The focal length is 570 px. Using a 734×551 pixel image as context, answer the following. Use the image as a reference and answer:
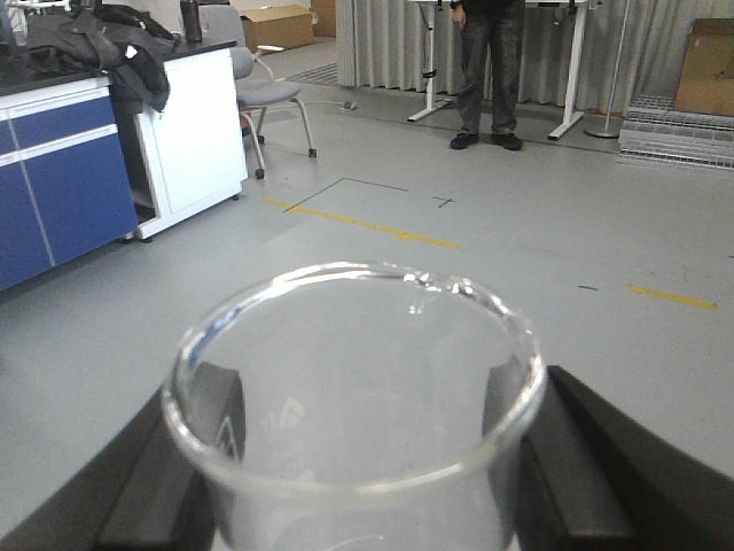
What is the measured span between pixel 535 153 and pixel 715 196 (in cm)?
101.2

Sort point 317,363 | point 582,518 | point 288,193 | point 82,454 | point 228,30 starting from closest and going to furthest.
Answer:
1. point 582,518
2. point 317,363
3. point 82,454
4. point 288,193
5. point 228,30

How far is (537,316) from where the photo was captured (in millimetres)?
1945

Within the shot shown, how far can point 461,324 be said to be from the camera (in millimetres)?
117

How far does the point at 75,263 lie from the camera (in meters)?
2.398

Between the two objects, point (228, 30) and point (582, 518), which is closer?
point (582, 518)

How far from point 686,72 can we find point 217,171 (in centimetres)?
269.9

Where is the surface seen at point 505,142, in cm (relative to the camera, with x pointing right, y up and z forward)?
(87.5, 71.2, 355.8)

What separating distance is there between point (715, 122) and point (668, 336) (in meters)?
2.084

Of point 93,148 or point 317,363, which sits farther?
point 93,148

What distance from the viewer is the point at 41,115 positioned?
6.599ft

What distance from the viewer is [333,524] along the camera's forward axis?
81 millimetres

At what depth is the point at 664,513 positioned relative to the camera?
0.071 metres

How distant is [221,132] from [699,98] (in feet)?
8.883

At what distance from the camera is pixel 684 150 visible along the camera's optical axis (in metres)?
3.255

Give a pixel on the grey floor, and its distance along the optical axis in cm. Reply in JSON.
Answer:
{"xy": [551, 276], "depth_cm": 218.5}

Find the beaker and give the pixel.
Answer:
(357, 426)

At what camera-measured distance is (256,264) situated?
2335mm

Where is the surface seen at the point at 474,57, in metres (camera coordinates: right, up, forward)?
(0.651, 1.190, 3.408)
